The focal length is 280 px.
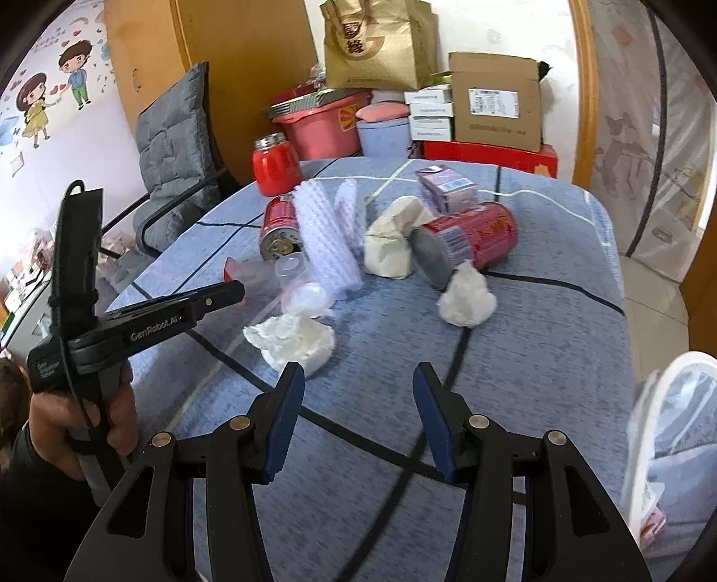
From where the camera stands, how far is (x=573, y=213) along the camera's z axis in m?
0.256

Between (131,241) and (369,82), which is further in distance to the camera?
(131,241)

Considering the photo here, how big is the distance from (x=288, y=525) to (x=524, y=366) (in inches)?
6.51

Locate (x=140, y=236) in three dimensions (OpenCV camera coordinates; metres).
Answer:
(-0.376, -0.113, 0.362)

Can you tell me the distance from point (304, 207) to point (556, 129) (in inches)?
33.69

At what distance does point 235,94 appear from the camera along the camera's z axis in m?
0.595

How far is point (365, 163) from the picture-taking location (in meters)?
0.456

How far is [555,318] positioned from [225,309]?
27.9 centimetres

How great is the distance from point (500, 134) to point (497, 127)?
0.75 inches

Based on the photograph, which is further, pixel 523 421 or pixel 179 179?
pixel 179 179

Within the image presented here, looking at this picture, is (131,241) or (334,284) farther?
(131,241)

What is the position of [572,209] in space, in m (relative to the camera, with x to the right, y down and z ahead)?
(0.281, -0.119, 0.263)

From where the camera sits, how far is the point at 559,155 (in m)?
0.600

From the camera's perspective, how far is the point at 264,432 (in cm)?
7.4

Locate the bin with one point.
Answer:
[672,430]

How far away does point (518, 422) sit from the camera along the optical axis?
0.124 meters

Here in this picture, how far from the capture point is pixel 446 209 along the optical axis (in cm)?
23.5

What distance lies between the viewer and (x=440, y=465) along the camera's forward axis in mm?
72
